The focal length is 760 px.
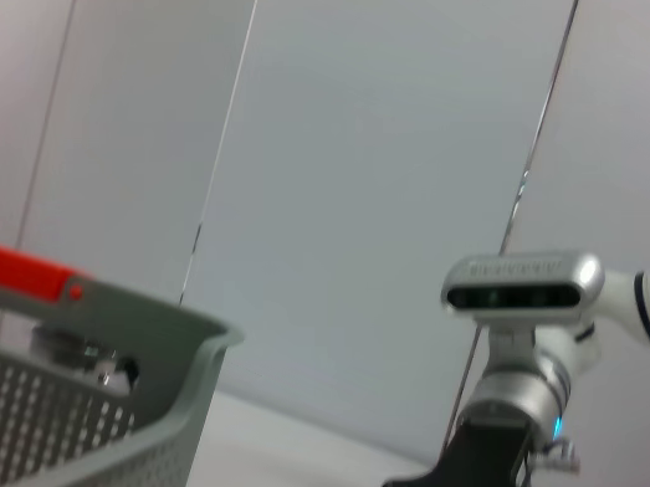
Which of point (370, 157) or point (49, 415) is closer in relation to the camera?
point (49, 415)

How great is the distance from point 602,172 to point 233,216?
46.1cm

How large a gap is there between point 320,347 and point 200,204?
0.831ft

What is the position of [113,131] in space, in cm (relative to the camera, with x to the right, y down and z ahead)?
(-26.6, -14.2, 95.3)

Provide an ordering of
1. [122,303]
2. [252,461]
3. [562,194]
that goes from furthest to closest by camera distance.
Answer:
1. [562,194]
2. [252,461]
3. [122,303]

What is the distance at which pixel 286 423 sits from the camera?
3.103 ft

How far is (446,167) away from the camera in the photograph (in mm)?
944

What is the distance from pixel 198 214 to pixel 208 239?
0.04 m

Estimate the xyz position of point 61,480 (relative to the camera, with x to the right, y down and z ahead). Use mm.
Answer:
(-89, 81, 254)

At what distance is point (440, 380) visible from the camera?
93.7 centimetres

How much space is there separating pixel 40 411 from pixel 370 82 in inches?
25.19

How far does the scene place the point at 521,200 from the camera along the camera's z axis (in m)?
0.92

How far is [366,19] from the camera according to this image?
38.43 inches

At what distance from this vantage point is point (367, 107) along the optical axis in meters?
0.97

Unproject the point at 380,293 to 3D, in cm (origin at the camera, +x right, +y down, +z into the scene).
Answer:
(7.1, 6.4, 96.0)

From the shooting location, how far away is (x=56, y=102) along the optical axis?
0.65 meters

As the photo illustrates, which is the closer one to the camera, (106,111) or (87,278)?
(87,278)

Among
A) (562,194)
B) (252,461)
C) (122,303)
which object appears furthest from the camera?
(562,194)

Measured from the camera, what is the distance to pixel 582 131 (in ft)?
2.97

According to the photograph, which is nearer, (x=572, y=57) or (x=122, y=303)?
(x=122, y=303)

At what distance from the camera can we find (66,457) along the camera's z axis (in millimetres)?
455

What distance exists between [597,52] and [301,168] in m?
0.38

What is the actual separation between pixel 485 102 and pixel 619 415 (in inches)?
15.70
